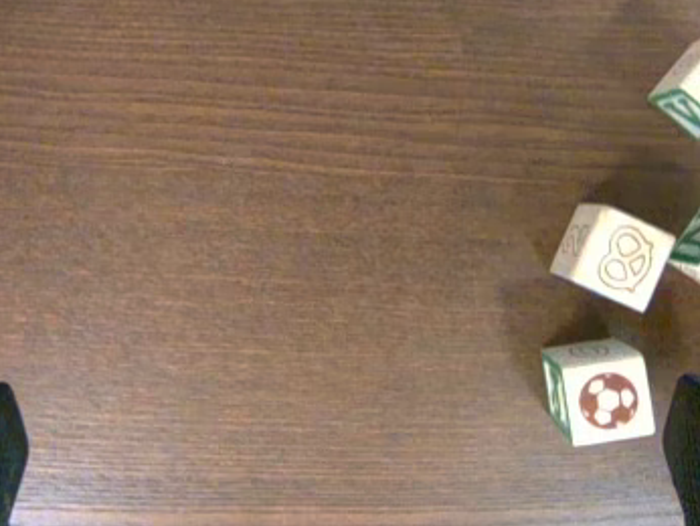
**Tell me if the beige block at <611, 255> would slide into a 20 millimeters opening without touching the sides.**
no

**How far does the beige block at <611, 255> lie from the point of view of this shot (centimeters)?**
roughly 24.0 centimeters

